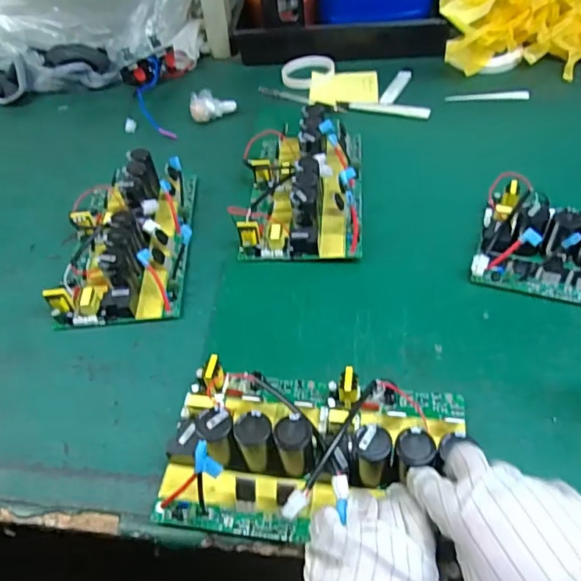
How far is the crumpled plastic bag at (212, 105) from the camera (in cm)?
80.0
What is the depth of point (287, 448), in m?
0.39
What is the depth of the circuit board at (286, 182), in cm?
63.9
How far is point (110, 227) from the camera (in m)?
0.58
